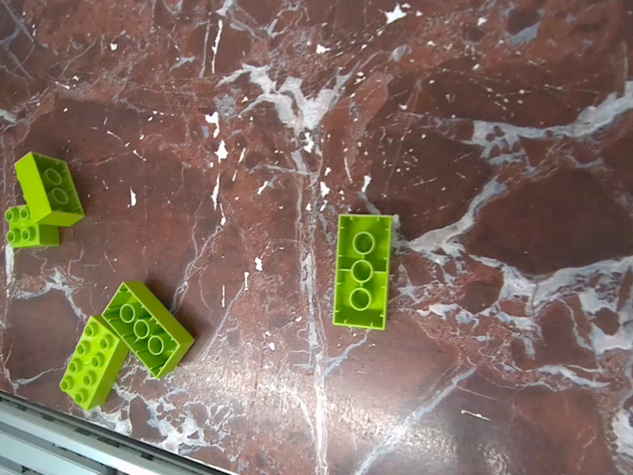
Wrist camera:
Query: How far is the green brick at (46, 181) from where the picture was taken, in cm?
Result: 30.1cm
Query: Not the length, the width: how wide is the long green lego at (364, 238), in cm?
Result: 3.2cm
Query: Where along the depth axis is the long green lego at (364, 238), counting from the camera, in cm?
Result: 23.7cm
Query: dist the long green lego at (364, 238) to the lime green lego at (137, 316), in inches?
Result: 6.9in
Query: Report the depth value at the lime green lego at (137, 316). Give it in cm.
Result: 28.4cm
